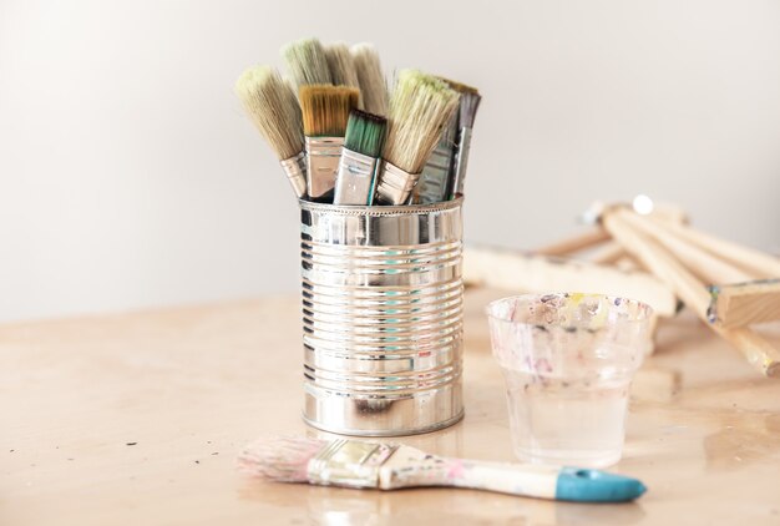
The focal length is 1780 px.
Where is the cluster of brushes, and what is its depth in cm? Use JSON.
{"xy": [360, 126], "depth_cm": 80.5}
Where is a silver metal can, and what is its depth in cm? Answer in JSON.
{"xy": [383, 318], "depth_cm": 83.3}
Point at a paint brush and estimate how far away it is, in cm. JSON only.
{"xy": [425, 471], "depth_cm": 77.5}
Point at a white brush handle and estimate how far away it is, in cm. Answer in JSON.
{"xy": [466, 474], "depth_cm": 77.2}
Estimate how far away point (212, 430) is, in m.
0.87
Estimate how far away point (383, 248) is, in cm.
83.0
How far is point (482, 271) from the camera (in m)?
1.10
